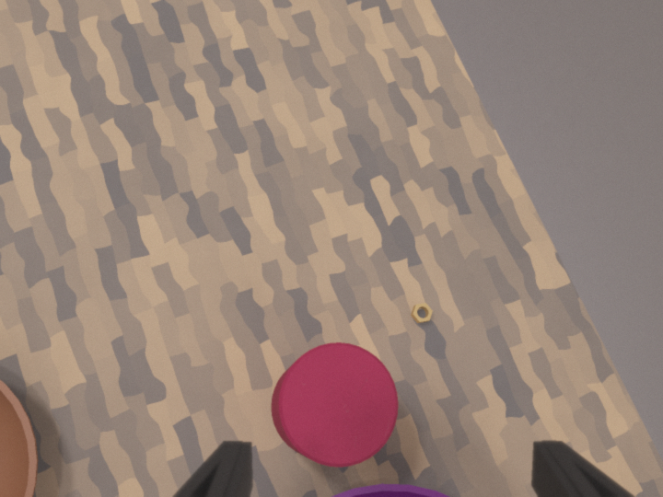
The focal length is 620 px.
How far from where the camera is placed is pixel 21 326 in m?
0.305

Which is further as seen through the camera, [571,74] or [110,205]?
[571,74]

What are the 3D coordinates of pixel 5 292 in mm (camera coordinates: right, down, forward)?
(-162, 22, 308)

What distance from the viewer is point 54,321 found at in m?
0.308

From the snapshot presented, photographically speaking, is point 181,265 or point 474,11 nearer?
point 181,265

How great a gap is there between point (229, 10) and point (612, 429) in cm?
32.2

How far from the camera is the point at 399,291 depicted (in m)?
0.338

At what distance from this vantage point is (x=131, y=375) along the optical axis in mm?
306

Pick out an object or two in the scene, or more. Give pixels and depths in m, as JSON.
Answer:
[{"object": "nut", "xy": [425, 309], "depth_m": 0.335}, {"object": "cylinder", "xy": [335, 405], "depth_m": 0.258}]

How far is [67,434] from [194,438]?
0.059 m

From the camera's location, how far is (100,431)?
0.977ft

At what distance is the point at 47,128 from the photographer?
333 millimetres

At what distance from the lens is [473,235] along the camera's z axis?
0.354 metres

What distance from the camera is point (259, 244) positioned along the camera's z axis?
334 millimetres

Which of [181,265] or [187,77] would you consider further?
[187,77]

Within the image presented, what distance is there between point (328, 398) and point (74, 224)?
0.165 m

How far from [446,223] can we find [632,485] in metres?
0.171

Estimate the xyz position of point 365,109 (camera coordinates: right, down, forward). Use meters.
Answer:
(0.020, -0.081, 0.364)
